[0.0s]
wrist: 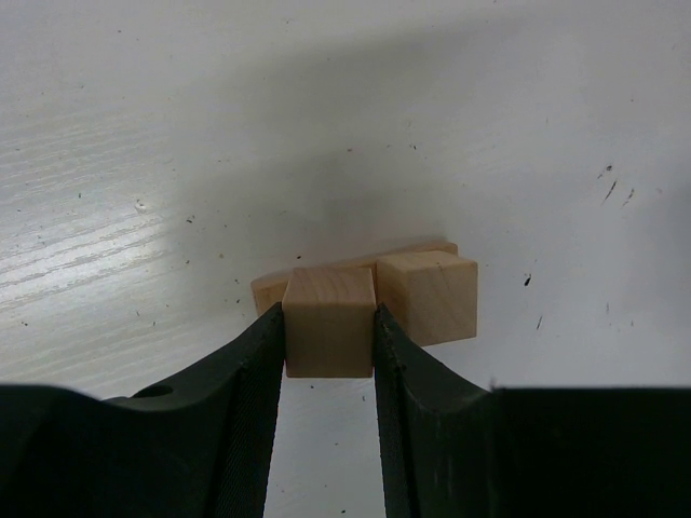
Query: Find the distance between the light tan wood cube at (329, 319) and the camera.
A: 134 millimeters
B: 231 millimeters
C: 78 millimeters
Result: A
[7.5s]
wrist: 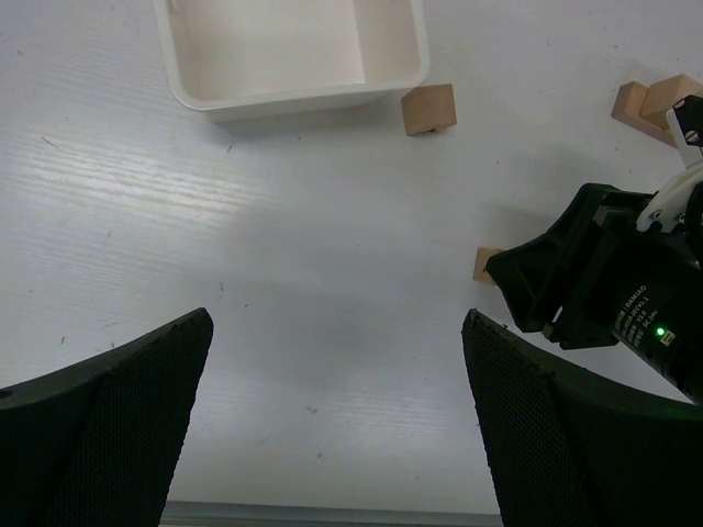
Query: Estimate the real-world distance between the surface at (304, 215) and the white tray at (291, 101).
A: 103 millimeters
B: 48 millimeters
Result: A
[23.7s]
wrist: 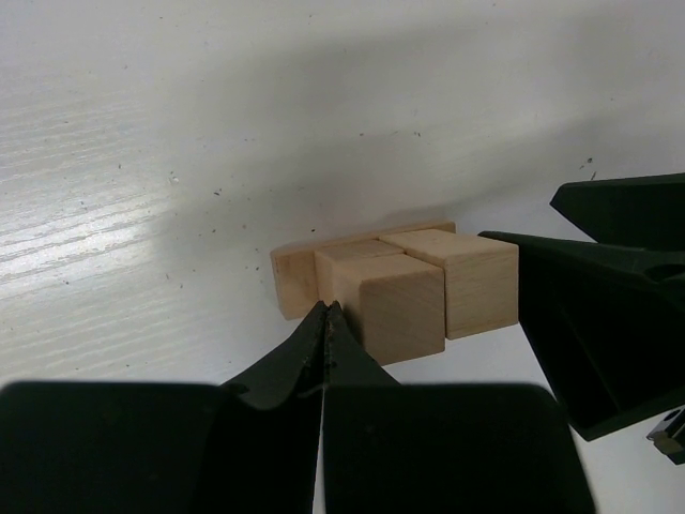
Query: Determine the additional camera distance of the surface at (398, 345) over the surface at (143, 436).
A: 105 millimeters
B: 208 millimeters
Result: A
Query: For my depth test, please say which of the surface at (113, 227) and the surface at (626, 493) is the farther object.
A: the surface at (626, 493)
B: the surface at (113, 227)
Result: A
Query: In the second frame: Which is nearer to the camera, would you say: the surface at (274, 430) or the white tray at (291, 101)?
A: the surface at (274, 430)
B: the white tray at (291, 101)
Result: B
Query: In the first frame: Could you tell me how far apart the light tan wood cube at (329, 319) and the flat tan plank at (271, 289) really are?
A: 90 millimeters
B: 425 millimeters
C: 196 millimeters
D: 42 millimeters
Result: D
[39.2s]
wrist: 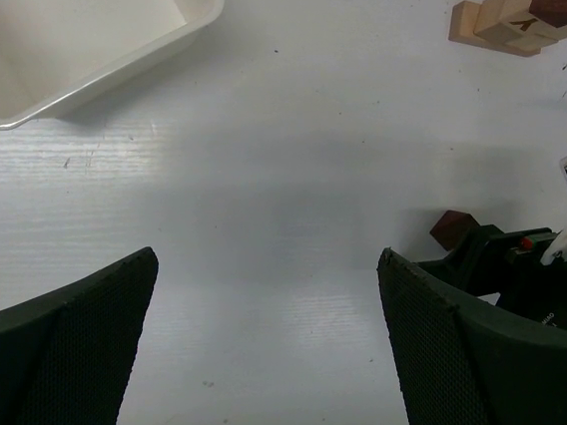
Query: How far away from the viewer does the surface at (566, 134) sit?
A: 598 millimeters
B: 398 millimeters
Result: B
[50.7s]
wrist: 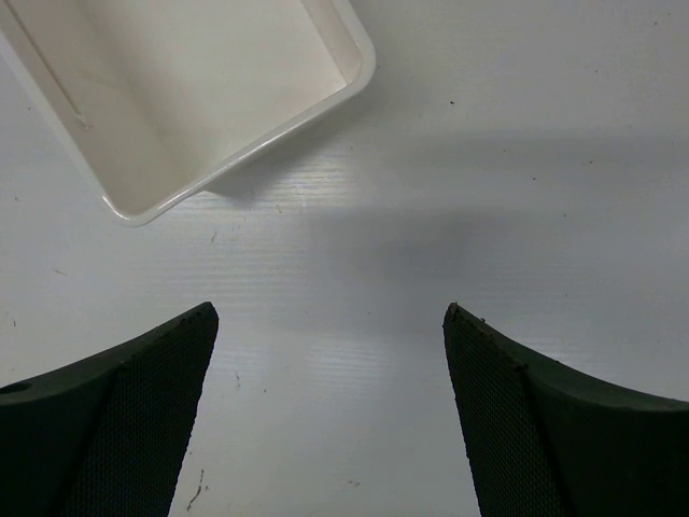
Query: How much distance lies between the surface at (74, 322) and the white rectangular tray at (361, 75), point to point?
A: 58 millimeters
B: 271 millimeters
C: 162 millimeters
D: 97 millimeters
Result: B
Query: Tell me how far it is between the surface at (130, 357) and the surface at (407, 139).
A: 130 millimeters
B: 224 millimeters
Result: B
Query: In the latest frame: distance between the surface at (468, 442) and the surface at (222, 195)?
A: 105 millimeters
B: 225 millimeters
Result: B
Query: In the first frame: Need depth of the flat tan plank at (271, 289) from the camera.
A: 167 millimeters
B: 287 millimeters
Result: A
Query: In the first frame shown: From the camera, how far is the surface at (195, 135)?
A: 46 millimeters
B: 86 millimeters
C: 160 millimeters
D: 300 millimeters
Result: C
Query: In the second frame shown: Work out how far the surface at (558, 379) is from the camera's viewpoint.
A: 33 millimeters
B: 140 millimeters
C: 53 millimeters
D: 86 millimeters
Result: D
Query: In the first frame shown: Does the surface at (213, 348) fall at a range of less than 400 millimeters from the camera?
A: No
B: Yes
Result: B
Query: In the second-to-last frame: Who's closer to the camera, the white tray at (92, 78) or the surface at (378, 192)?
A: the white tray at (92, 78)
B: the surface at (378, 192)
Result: A
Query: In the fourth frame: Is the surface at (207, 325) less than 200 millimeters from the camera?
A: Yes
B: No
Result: B
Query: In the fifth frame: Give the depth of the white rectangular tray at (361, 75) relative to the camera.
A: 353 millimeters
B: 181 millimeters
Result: B
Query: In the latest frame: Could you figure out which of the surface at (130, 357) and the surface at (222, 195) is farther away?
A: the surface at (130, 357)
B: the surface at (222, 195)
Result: B
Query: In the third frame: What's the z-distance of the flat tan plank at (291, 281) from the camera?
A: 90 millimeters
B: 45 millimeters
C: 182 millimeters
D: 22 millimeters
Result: C
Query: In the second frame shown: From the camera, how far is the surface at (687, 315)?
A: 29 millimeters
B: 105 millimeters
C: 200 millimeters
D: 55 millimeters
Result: C
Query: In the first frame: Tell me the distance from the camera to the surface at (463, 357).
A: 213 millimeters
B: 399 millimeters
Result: A
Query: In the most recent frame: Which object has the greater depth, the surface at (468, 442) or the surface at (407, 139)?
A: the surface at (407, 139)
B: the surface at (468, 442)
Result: A
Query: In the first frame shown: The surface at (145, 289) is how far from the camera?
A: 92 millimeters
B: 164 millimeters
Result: B
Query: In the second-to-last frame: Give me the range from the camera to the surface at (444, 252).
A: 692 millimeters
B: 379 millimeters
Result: B
